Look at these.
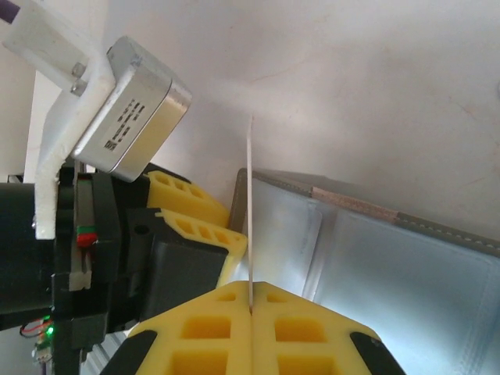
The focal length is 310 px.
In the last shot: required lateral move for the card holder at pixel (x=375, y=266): Right.
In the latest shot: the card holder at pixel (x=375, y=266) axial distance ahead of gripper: 4 cm.
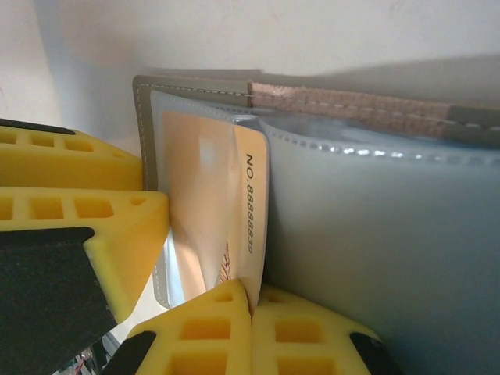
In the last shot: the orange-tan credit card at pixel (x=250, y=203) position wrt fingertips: Left by 0 cm, then up by 3 cm, then back by 0 cm.
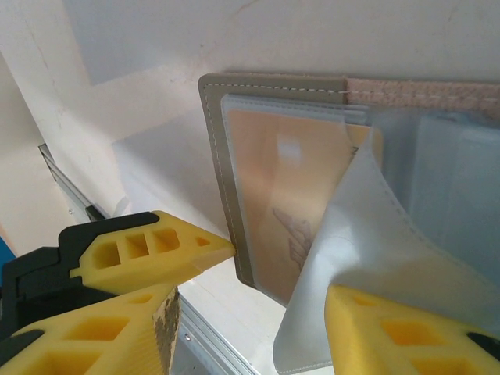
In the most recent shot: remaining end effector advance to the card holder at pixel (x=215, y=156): 6 cm.
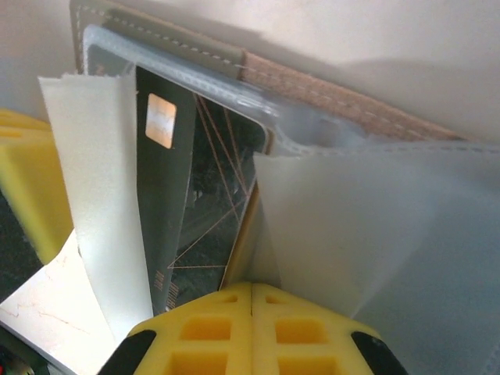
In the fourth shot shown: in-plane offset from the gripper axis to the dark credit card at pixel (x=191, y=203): Left by 2 cm, then up by 3 cm.
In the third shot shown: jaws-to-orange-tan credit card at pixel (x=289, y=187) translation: Right by 1 cm, then up by 2 cm, then forward by 3 cm.
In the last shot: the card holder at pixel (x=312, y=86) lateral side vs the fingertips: Right.
